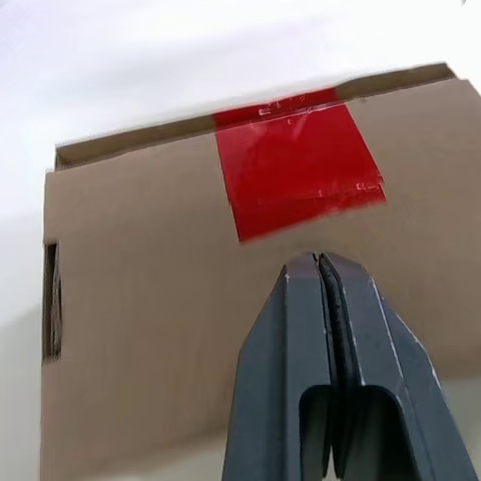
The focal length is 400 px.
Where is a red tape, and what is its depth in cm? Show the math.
Location: (296, 160)
Opposite edges: (223, 179), (363, 141)
Size in the image = √((363 − 223)² + (179 − 141)²) = 145 px
Actual size ≈ 4.6 cm
Depth = focal length × actual size / size in the image = 400 × 4.6 / 145 = 12.7 cm
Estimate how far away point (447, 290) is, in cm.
10.0
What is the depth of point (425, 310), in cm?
9.8
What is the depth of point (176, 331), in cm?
9.7
